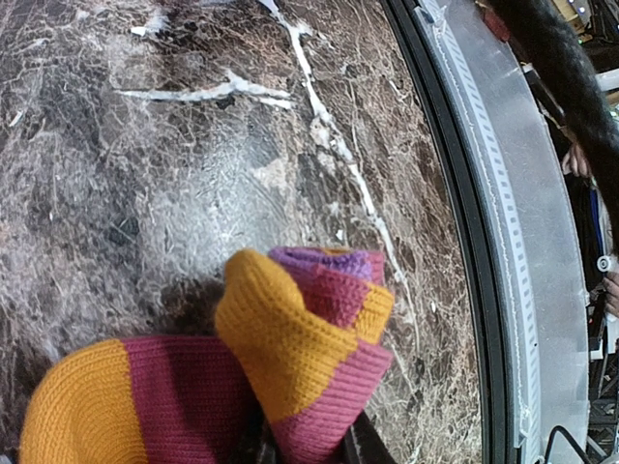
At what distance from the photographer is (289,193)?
0.407 ft

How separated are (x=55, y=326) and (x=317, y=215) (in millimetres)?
99

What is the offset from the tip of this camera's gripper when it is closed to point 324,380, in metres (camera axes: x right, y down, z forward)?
(0.002, -0.026, -0.033)

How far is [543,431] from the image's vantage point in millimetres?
241

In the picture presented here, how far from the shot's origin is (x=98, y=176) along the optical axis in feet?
0.279

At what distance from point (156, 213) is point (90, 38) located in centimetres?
7.2

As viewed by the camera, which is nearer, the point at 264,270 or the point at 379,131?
the point at 264,270

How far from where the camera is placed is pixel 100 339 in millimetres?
77

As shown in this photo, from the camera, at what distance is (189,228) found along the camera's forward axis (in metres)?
0.099

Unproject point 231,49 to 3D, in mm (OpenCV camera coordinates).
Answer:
(-29, -77, 123)

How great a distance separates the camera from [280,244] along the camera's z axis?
11.7cm

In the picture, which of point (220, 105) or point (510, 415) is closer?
point (220, 105)

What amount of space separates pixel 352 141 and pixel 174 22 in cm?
9.6

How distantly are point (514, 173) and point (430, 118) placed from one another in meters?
0.151

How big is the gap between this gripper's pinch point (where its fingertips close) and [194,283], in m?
0.052

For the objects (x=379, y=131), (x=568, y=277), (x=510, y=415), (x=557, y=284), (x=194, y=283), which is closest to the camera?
(x=194, y=283)

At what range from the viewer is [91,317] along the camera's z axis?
7.7cm

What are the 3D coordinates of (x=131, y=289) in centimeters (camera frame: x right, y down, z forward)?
(-4.8, 1.6, 8.5)

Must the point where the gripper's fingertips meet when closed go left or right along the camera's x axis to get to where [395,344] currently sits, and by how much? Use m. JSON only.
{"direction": "right", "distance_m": 0.039}

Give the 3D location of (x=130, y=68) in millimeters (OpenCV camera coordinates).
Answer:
(-60, -58, 96)

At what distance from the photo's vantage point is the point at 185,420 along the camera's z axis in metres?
0.075

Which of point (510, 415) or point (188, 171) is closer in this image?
point (188, 171)

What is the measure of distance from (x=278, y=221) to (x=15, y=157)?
0.299 ft

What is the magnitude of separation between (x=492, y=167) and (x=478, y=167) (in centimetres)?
2.9

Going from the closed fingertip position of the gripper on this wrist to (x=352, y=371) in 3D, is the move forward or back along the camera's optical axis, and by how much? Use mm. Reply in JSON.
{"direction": "back", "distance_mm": 30}

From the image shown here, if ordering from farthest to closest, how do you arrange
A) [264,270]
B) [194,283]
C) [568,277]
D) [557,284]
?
[568,277]
[557,284]
[194,283]
[264,270]

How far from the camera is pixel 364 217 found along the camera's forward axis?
0.144 meters
